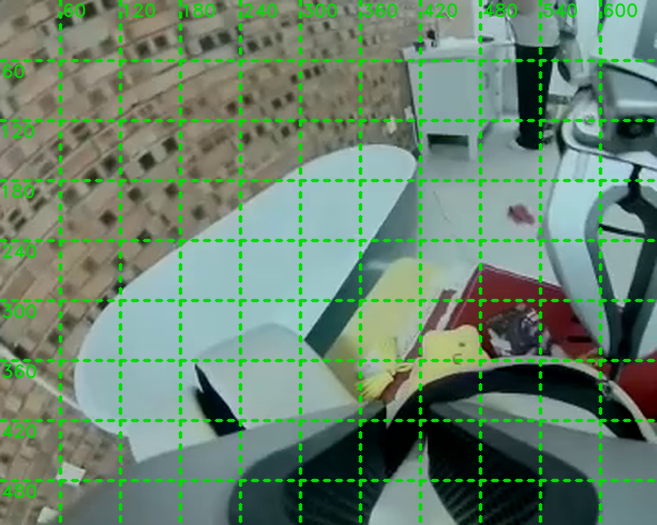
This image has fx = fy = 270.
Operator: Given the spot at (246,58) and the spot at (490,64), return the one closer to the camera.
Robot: the spot at (246,58)
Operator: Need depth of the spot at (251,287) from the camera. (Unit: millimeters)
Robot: 937 millimetres
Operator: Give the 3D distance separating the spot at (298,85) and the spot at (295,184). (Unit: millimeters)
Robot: 446 millimetres
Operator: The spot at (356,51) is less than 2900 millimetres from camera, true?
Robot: yes
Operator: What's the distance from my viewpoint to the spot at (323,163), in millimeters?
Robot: 1198 millimetres
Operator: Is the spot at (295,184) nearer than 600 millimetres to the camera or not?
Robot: no
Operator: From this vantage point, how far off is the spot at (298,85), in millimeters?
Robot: 1106 millimetres
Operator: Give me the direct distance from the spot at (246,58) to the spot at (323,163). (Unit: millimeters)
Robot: 524 millimetres
